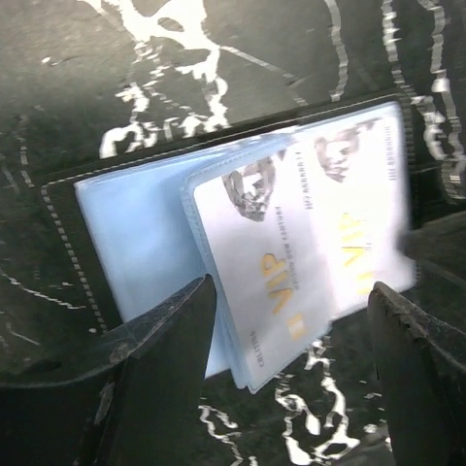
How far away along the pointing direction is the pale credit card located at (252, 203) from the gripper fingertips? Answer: 3.0 cm
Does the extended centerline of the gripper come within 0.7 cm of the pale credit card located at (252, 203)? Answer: no
